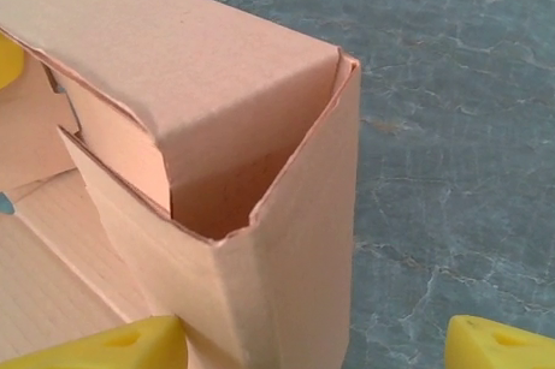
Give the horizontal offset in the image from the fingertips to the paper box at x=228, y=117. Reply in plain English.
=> 1.4 centimetres left, more or less.
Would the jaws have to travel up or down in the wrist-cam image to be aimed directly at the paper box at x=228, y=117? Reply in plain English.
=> Up, as the camera sees it.
